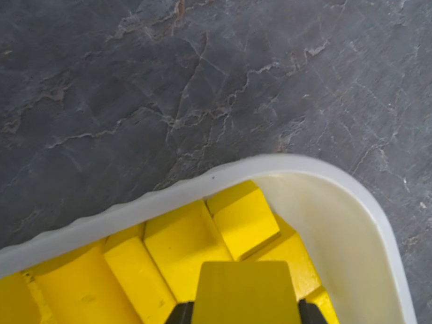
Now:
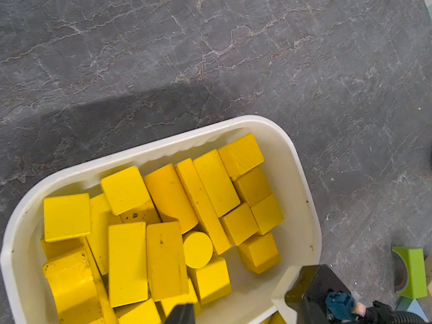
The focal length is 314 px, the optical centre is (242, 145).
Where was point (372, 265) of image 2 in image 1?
out of view
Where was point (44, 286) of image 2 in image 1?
out of view
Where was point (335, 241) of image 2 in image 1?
out of view
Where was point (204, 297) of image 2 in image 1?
out of view
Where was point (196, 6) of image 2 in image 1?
out of view
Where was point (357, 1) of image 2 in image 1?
out of view
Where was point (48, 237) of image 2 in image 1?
out of view
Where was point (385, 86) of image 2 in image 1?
out of view
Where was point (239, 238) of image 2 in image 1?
out of view
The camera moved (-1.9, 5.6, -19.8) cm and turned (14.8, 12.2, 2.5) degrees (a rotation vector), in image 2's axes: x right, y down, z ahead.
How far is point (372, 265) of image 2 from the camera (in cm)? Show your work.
Same point in image 1: out of view, so can't triangulate
Depth by eye ≈ 41.7 cm
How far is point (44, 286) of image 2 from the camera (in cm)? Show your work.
Same point in image 1: out of view, so can't triangulate
Depth by eye ≈ 24.6 cm
